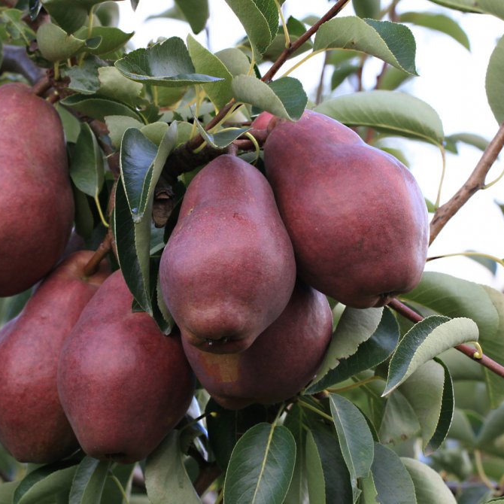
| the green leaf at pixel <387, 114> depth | 61.1 cm |
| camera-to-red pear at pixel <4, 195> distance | 56.4 cm |
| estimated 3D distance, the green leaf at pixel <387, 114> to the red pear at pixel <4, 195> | 19.7 cm |
